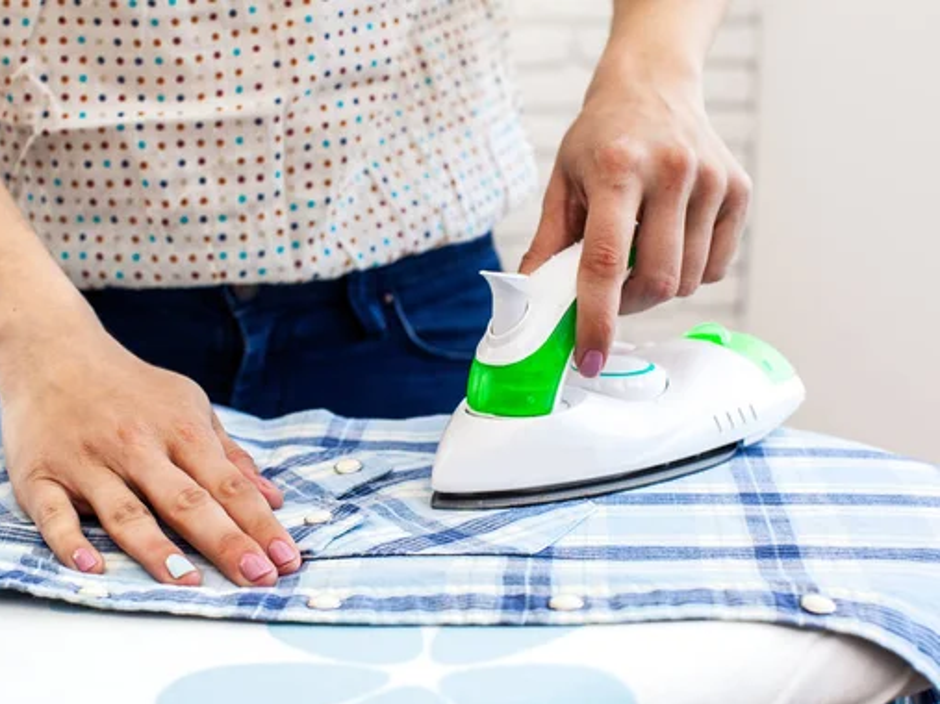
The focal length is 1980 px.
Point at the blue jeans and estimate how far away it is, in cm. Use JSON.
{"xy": [273, 336], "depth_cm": 130.5}
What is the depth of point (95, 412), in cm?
110.5
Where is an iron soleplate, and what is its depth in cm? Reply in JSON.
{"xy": [583, 486], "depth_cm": 110.9}
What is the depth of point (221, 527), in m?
1.039
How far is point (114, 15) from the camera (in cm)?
123.7
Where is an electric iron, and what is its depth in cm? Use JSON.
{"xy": [601, 414], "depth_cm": 111.8}
